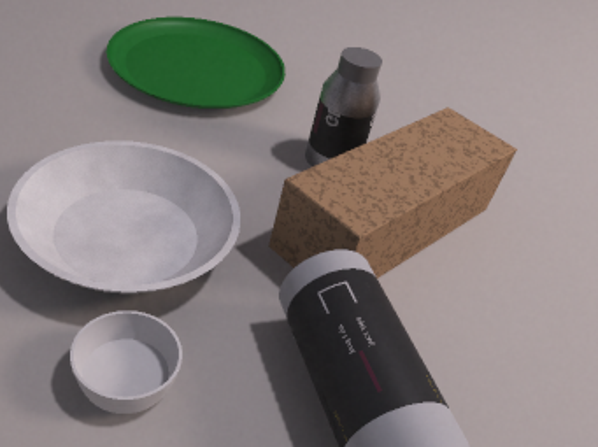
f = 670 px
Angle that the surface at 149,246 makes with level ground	0°
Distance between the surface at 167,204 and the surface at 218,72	199 millimeters
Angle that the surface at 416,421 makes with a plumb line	82°
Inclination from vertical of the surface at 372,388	58°
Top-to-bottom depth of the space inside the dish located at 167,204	23 millimeters
